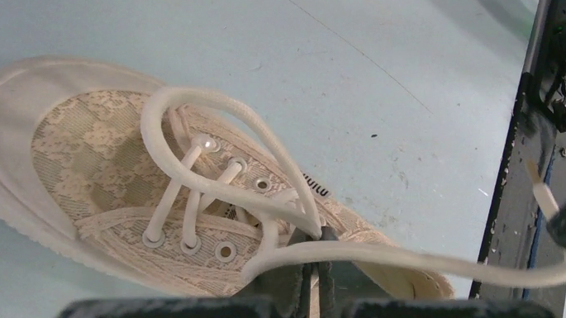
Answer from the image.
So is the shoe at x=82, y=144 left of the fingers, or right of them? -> left
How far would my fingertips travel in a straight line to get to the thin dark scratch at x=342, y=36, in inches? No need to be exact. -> 8
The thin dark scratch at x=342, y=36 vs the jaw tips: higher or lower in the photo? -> higher
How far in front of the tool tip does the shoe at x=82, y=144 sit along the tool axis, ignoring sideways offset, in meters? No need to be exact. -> 0.03
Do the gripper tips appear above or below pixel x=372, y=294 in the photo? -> above
